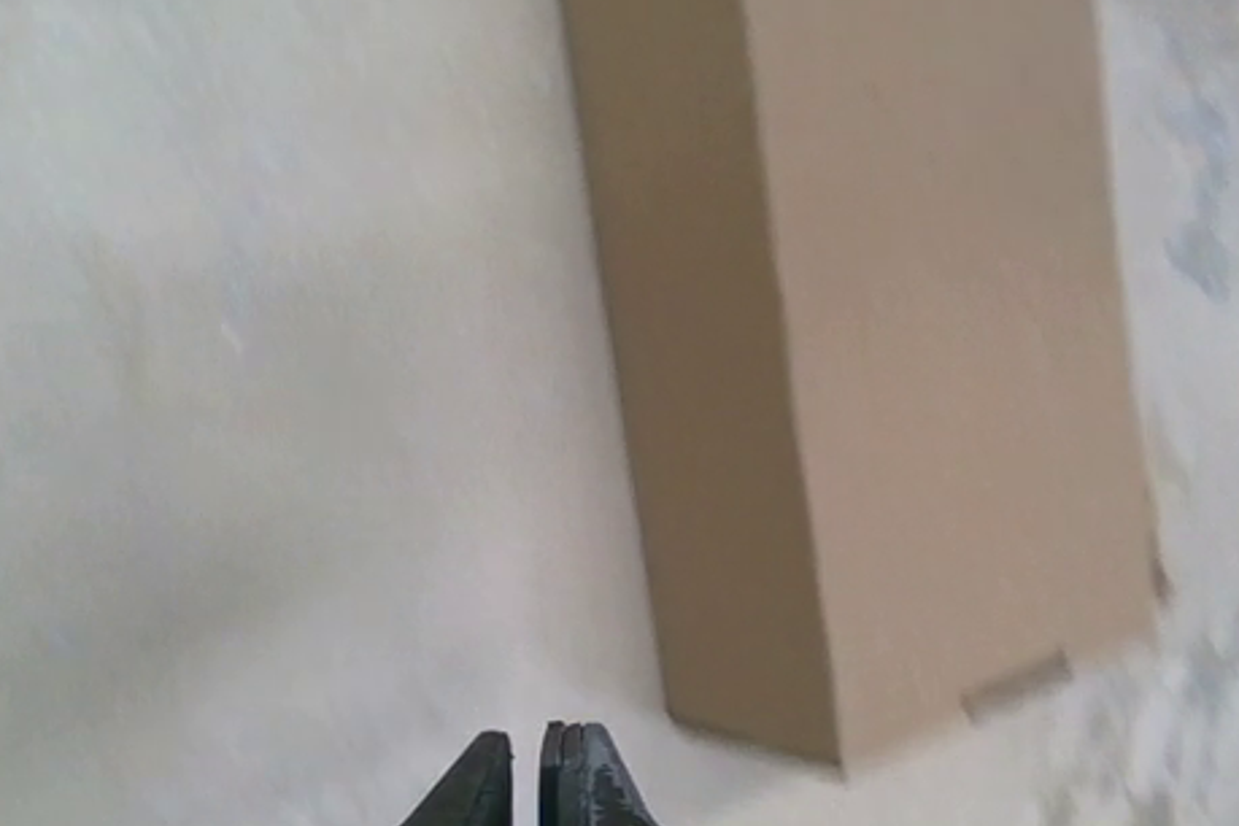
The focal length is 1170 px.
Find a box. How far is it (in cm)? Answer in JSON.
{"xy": [838, 93], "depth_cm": 18.4}
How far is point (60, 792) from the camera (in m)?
0.17
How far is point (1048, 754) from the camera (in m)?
0.31
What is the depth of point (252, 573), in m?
0.19
